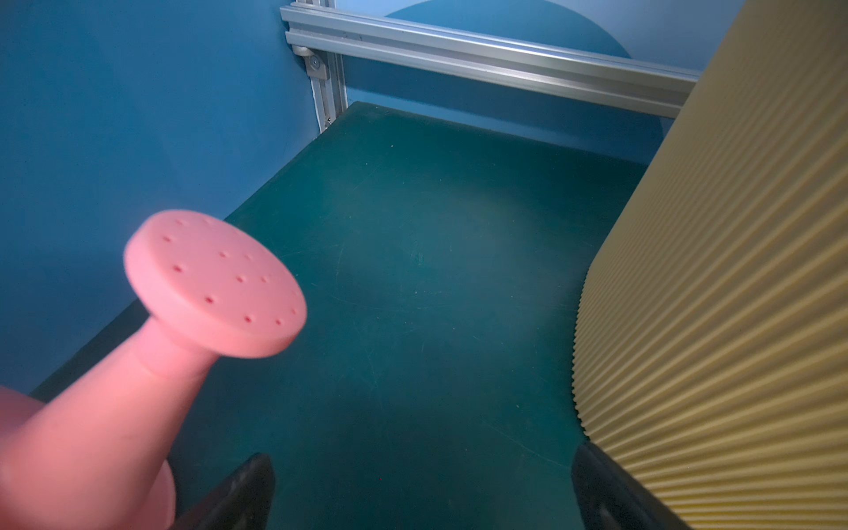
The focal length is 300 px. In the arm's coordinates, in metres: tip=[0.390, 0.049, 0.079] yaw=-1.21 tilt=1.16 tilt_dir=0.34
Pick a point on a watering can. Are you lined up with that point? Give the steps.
Watering can: at (215, 283)
Spot straight below the gripper: (404, 499)
Offset right in the picture ≈ -0.050 m
Offset up in the picture ≈ 0.025 m
Picture right, in the arm's axes = (cos(yaw), sin(yaw)) = (cos(-1.21), sin(-1.21)) = (0.353, -0.936)
Picture up, in the arm's axes = (-sin(yaw), cos(yaw)) = (0.936, 0.353)
Move = offset right · picture right + offset up · picture up = -0.050 · (0.353, -0.936) + 0.025 · (0.936, 0.353) = (0.006, 0.056) m
Target = tip + move = (0.390, 0.049) + (0.006, 0.056) = (0.396, 0.105) m
Length of the move = √(0.006² + 0.056²) = 0.056 m
Lined up (within 0.02 m)? 0.056 ≥ 0.02, so no
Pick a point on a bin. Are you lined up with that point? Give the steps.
Bin: at (734, 274)
Spot straight below the gripper: (404, 499)
Offset right in the picture ≈ 0.098 m
Offset up in the picture ≈ 0.042 m
Picture right, in the arm's axes = (cos(yaw), sin(yaw)) = (cos(-1.21), sin(-1.21)) = (0.353, -0.936)
Picture up, in the arm's axes = (-sin(yaw), cos(yaw)) = (0.936, 0.353)
Move = offset right · picture right + offset up · picture up = 0.098 · (0.353, -0.936) + 0.042 · (0.936, 0.353) = (0.074, -0.077) m
Target = tip + move = (0.390, 0.049) + (0.074, -0.077) = (0.464, -0.028) m
Length of the move = √(0.074² + (-0.077)²) = 0.107 m
Lined up (within 0.02 m)? 0.107 ≥ 0.02, so no
